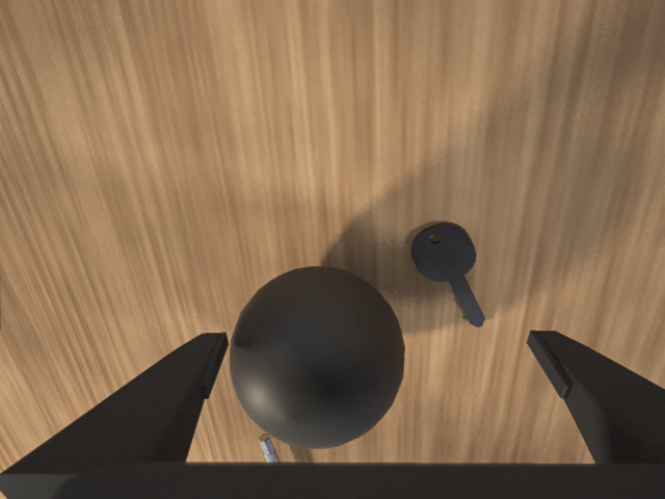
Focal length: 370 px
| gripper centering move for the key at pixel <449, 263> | 0.03 meters right, then 0.01 meters up. |
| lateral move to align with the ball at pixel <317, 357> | 0.02 meters left. |
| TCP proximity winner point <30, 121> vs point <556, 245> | Point <556, 245>. |
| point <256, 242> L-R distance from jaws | 0.05 meters left. |
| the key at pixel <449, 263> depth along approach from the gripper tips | 0.03 meters. |
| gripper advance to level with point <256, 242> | 0.05 meters. |
